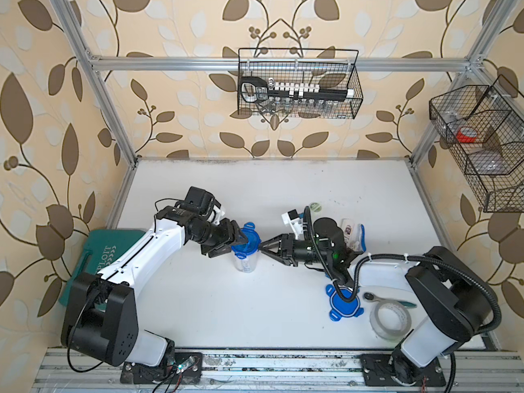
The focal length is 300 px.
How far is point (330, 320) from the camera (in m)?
0.83
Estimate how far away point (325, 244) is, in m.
0.70
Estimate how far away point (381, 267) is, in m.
0.58
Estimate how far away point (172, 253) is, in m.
0.58
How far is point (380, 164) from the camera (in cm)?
121.6
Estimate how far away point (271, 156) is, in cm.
125.8
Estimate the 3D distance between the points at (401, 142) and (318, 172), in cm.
35.4
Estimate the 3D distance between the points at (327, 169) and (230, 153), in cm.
40.0
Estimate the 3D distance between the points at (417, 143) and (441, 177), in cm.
16.3
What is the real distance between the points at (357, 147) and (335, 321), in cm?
68.2
